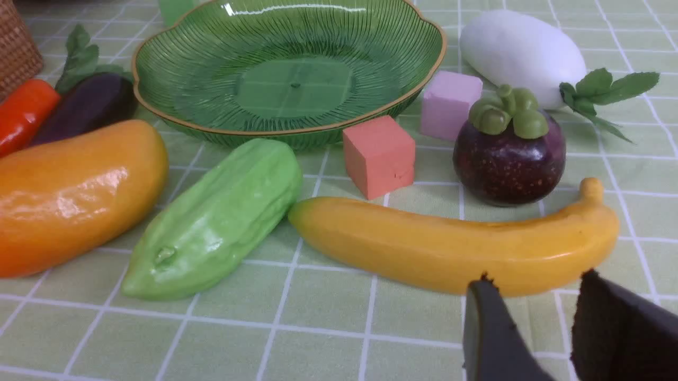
est. distance the point at [435, 286] to the point at [294, 239] (centimetres): 9.1
the point at [578, 278] vs the point at [294, 239] nearer: point at [578, 278]
the point at [434, 200] distance to camera (centimetres): 30.9
